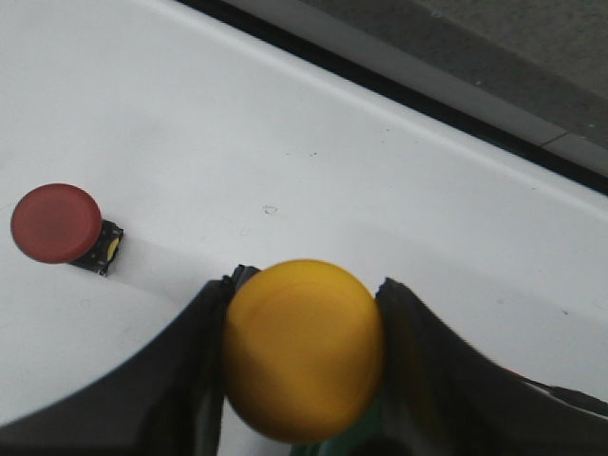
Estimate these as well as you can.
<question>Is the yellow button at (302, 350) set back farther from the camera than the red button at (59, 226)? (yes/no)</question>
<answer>No.</answer>
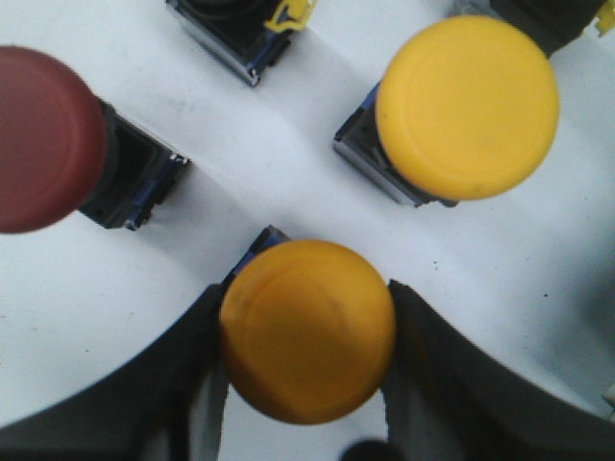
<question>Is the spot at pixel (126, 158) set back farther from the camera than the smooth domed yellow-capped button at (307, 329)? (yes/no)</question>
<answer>Yes.</answer>
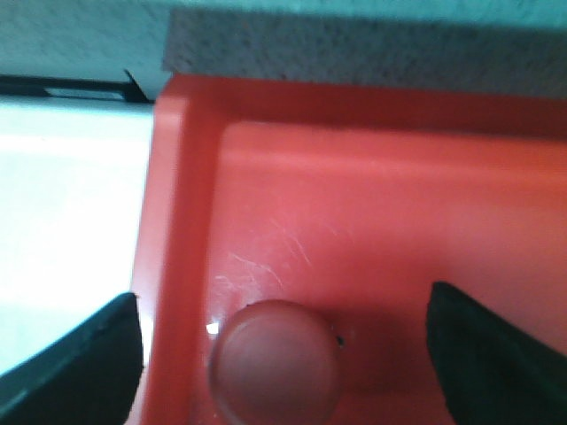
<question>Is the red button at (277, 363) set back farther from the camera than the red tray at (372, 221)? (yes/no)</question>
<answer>No.</answer>
